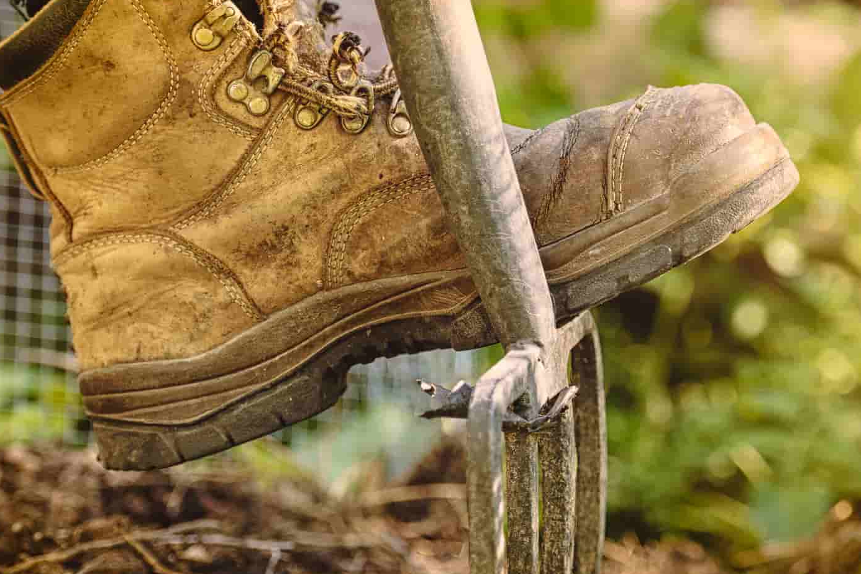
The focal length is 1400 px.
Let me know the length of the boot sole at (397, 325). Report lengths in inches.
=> about 12.1 inches
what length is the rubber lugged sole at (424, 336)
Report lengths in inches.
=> about 12.0 inches
